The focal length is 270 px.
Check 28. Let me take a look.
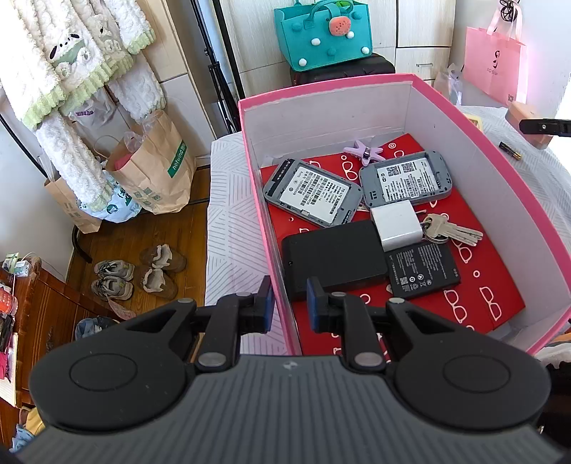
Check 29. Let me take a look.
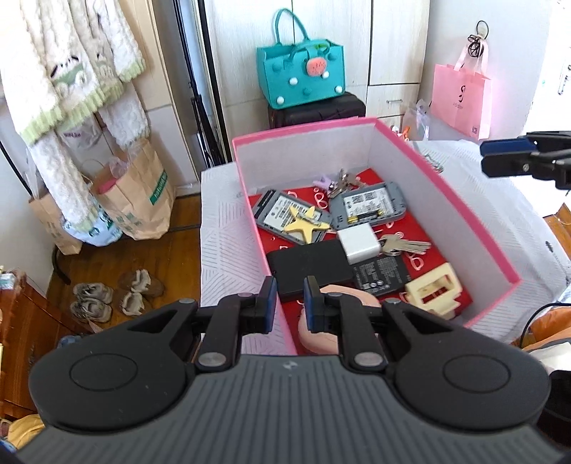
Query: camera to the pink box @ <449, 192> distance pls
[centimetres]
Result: 24.9
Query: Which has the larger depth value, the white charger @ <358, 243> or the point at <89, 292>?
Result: point at <89, 292>
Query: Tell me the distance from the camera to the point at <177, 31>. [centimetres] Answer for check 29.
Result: 88.9
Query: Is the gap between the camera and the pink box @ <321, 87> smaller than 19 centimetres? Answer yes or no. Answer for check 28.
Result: No
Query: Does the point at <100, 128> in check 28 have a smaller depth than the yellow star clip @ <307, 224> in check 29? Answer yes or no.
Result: No
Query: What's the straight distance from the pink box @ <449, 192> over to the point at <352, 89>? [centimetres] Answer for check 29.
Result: 105.7
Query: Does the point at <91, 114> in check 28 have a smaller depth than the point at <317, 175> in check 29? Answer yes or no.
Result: No
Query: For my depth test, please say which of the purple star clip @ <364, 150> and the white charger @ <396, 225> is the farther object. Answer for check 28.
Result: purple star clip
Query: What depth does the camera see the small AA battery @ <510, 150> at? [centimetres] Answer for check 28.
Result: 30.6
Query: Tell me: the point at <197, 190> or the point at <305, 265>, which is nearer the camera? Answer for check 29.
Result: point at <305, 265>
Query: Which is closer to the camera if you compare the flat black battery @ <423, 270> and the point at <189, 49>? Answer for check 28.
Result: flat black battery @ <423, 270>
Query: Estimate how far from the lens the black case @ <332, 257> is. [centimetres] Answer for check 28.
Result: 23.4
